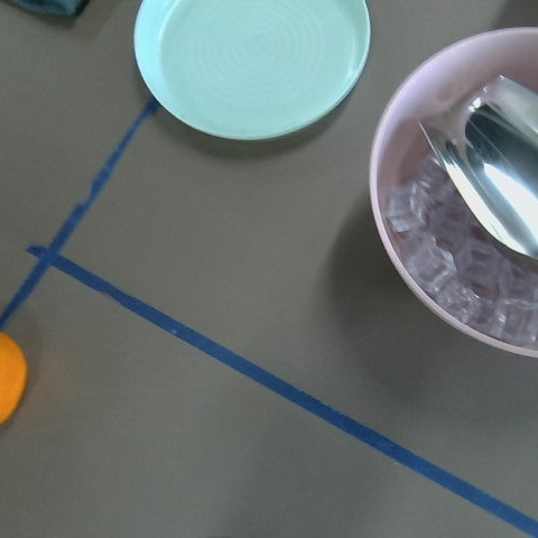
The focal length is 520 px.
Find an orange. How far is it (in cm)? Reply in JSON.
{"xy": [6, 367], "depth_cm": 33.6}
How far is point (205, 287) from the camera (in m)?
0.379
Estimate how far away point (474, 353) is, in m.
0.365
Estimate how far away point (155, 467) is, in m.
0.351
